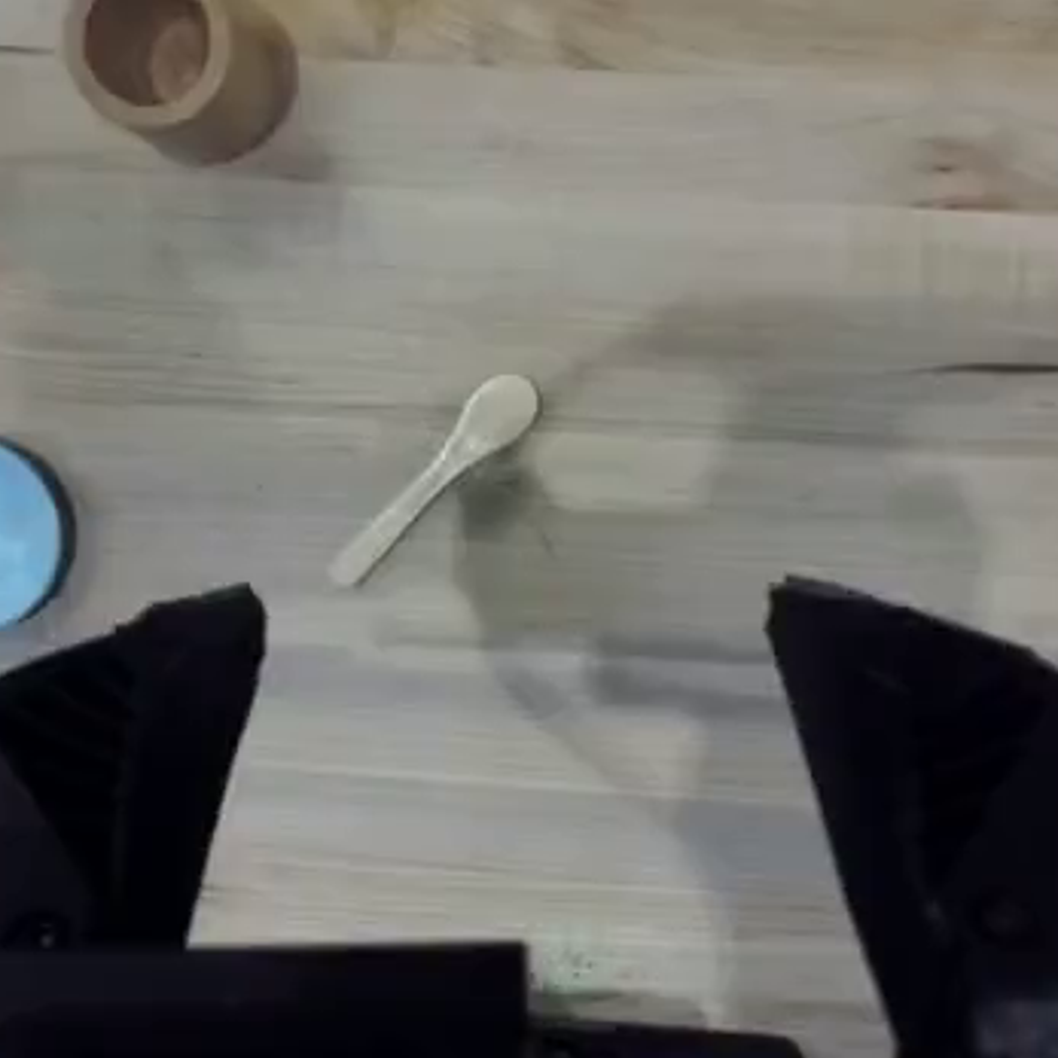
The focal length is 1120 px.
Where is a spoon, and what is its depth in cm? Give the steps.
Location: (504, 407)
Edge pixels: (333, 580), (531, 381)
Size in the image = sqrt((531 - 333)^2 + (580 - 381)^2) = 281 px
Physical size: about 11.1 cm
Depth = focal length * physical size / size in the image = 1120 * 11.1 / 281 = 44.2 cm
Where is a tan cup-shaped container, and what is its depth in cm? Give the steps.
Location: (178, 59)
Edge pixels: (77, 80), (294, 80)
Size in the image = 294 - 77 = 217 px
Physical size: about 8.1 cm
Depth = focal length * physical size / size in the image = 1120 * 8.1 / 217 = 41.8 cm
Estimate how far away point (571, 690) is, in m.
0.448
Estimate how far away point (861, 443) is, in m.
0.431
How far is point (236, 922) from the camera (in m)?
0.467
